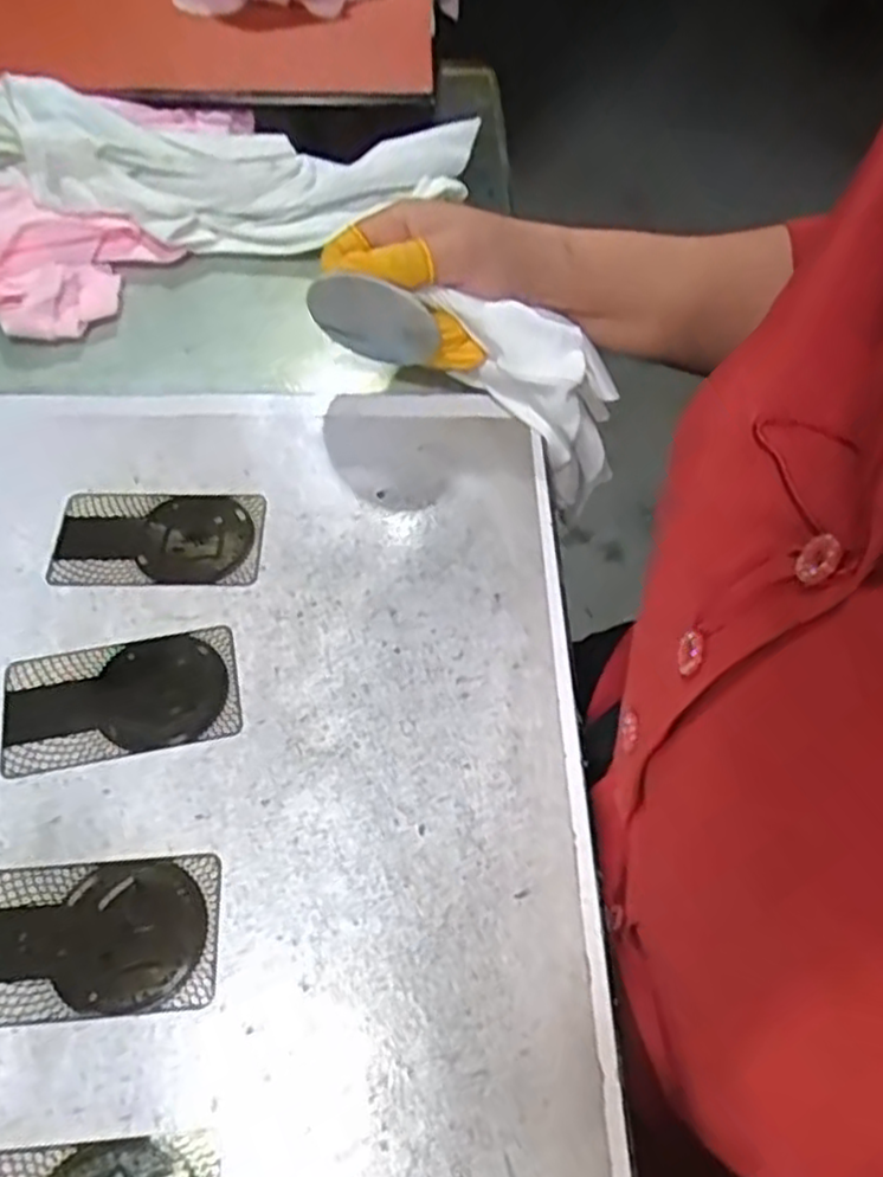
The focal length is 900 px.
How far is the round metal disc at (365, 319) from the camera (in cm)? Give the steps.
Endpoints: (307, 293), (440, 344)
Actual size ≈ 6.5 cm
Size in pixels = √((440 - 307)² + (344 - 293)²) = 142 px
Distance from the camera = focal length · actual size / size in pixels = 900 · 6.5 / 142 = 41.2 cm
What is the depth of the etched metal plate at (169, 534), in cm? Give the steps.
Endpoints: (56, 539), (262, 539)
Actual size ≈ 8.7 cm
Size in pixels = 262 - 56 = 206 px
Distance from the camera = focal length · actual size / size in pixels = 900 · 8.7 / 206 = 38.0 cm
